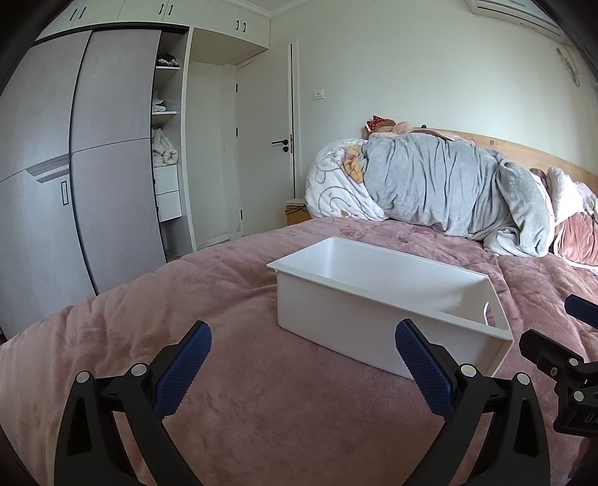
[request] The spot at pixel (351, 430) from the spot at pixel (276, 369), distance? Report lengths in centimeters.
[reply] 11.1
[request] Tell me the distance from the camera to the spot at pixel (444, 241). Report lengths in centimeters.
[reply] 72.0
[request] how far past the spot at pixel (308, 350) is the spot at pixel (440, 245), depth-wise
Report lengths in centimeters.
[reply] 40.0
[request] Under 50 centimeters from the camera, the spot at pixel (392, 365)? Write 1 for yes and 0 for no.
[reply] 1
